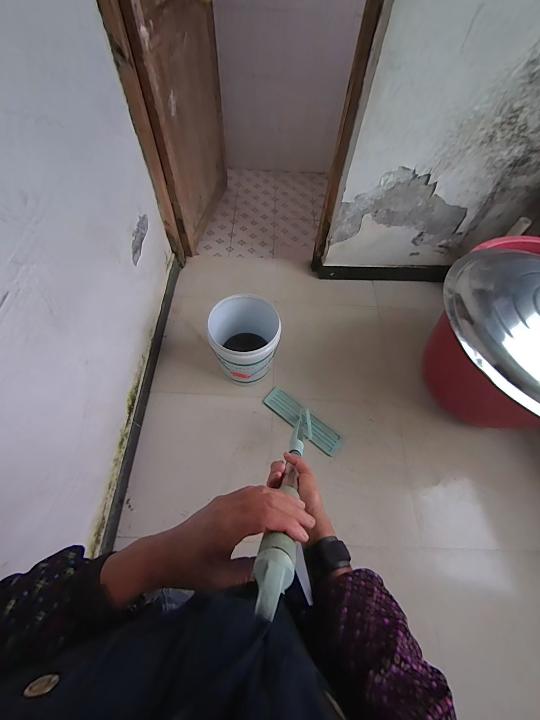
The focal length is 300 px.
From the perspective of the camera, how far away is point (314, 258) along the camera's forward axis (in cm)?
175.6

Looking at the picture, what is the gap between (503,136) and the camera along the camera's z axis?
1.130 metres

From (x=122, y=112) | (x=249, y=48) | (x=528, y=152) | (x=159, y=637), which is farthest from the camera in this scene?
(x=249, y=48)

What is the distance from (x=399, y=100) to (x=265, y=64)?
135.4cm

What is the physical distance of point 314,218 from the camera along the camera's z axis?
2.098 meters

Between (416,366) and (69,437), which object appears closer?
(69,437)

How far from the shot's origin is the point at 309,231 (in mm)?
2053

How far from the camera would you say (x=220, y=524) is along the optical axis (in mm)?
262

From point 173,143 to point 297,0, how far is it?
124.3 centimetres

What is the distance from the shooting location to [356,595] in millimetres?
314

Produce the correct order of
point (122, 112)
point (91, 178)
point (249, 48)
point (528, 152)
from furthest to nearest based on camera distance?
point (249, 48), point (528, 152), point (122, 112), point (91, 178)

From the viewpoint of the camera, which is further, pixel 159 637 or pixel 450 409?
pixel 450 409

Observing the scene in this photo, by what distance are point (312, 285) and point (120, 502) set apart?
4.895 ft

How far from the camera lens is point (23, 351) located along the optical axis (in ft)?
2.250

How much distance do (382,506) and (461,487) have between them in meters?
0.349

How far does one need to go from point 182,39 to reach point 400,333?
5.398 ft

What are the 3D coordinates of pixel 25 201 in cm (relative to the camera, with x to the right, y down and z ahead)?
(-54.2, -35.1, 65.4)

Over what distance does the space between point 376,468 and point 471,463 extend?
0.472 meters

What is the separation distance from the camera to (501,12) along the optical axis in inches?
33.40

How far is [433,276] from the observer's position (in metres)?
1.725

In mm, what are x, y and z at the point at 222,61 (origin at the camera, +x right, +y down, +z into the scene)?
(-287, -1806, 1790)

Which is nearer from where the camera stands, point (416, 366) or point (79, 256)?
point (79, 256)

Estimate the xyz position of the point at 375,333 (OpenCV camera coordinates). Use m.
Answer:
(0.594, -0.149, 1.661)
